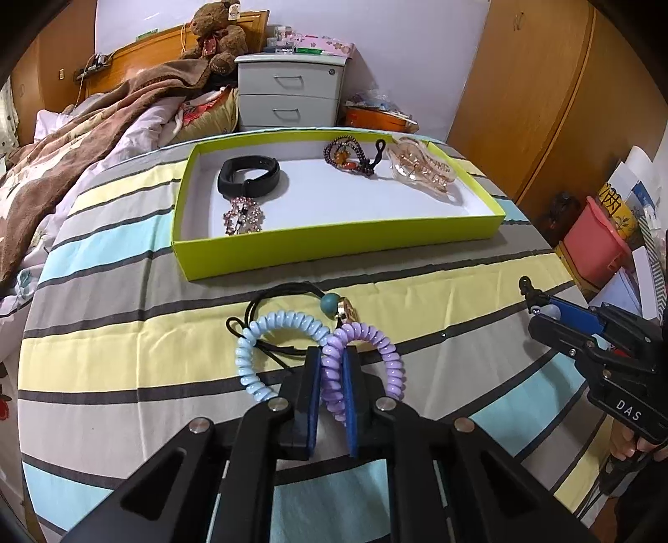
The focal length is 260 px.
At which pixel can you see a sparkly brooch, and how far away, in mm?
[242,215], 174 mm

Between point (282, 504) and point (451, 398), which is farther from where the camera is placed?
point (451, 398)

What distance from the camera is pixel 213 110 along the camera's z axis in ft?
2.263

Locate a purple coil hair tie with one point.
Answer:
(388, 359)

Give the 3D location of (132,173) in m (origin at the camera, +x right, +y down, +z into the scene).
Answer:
(-0.242, -0.139, 0.221)

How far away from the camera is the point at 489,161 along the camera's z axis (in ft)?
2.463

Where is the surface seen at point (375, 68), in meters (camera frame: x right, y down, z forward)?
(0.230, -1.116, 0.937)

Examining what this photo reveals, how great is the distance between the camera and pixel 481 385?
0.135m

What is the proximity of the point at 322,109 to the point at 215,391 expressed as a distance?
3.245ft

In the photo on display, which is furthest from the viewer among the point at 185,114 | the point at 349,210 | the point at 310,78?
the point at 310,78

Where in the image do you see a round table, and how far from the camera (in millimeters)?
(125, 334), 121 millimeters

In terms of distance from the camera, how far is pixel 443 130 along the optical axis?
116.2 centimetres

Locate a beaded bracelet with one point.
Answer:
[348, 156]

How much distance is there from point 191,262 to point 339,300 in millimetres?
91

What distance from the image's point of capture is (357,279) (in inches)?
6.68

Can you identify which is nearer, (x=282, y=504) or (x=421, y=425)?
(x=421, y=425)

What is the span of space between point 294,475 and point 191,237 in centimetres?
16.5

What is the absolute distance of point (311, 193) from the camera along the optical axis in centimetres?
21.6

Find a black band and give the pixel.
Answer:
(248, 177)

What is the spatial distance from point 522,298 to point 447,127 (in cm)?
141.3

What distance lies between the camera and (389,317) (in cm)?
15.6

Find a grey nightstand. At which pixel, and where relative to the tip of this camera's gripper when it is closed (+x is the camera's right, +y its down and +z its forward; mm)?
[290,94], offset (-146, -749, 613)

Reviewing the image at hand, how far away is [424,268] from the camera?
0.185 meters
